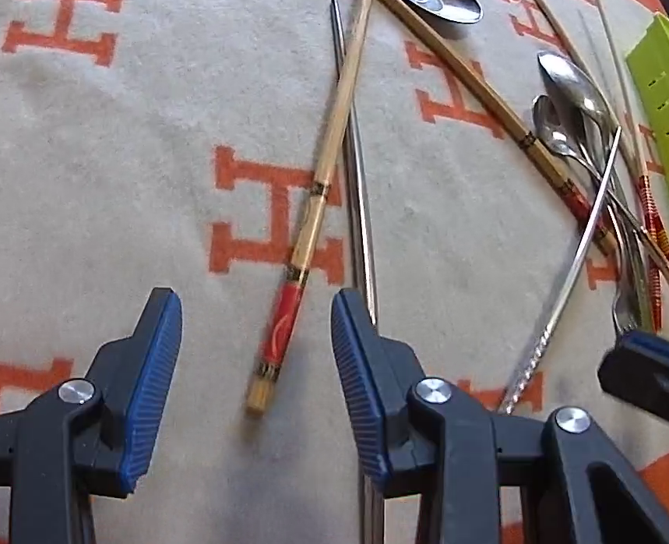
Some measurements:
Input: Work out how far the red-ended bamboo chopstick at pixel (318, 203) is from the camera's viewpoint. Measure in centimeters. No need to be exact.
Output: 16 centimeters.
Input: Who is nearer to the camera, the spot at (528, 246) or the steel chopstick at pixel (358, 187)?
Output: The steel chopstick at pixel (358, 187).
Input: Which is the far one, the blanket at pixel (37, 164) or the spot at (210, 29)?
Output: The spot at (210, 29).
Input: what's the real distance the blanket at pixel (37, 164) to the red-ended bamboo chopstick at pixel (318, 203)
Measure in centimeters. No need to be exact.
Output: 10 centimeters.
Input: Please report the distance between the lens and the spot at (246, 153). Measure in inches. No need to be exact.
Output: 6 inches.
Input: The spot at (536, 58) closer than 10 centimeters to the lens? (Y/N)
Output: N.
